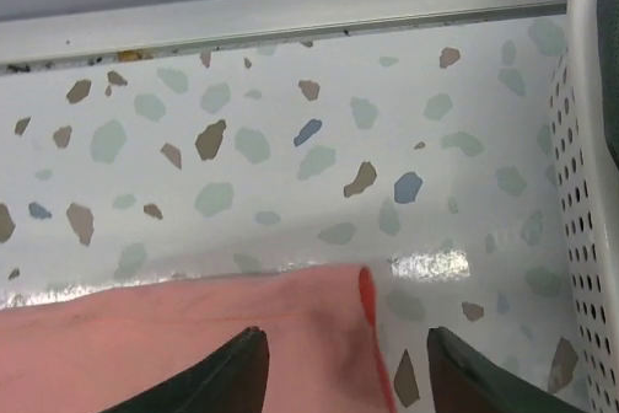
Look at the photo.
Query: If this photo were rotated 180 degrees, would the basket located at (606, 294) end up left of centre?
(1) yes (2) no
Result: 1
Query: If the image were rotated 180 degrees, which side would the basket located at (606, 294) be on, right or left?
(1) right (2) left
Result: 2
